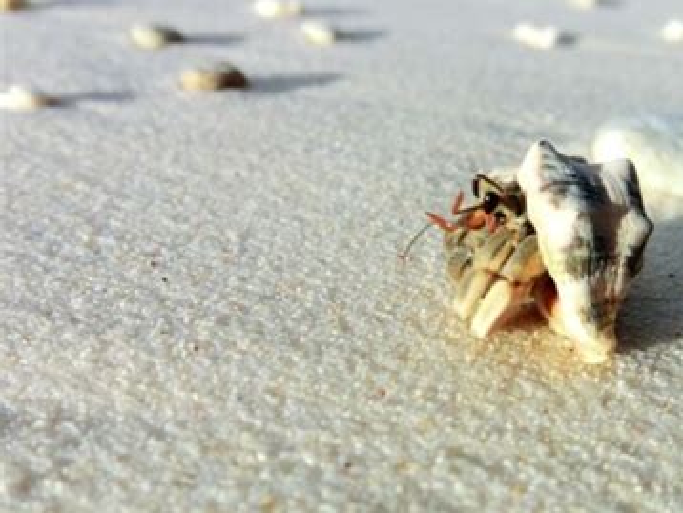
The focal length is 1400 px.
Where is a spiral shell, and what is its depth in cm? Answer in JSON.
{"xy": [586, 241], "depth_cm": 15.3}
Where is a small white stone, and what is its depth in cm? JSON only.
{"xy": [666, 155], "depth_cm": 20.6}
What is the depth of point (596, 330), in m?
0.15
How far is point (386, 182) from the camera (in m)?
0.20
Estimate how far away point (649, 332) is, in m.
0.17
